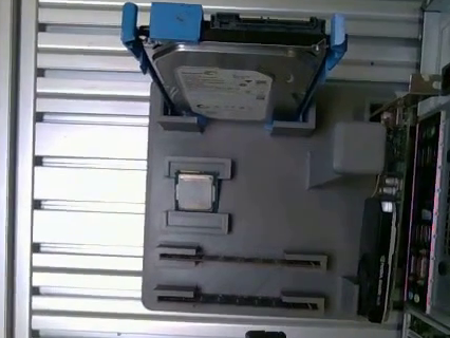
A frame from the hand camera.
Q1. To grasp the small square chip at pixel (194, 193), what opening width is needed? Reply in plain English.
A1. From the image, the width of the small square chip at pixel (194, 193) is estimated at 3.6 centimetres.

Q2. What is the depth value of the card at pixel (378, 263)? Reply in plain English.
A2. Seen from the camera, the card at pixel (378, 263) lies at a depth of 30.0 centimetres.

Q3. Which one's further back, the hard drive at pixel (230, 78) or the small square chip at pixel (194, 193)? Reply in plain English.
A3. Of the hard drive at pixel (230, 78) and the small square chip at pixel (194, 193), the one sitting further away is the small square chip.

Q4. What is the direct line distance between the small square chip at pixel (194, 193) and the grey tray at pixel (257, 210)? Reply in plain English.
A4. Straight-line distance, the small square chip at pixel (194, 193) to the grey tray at pixel (257, 210): 5.6 centimetres.

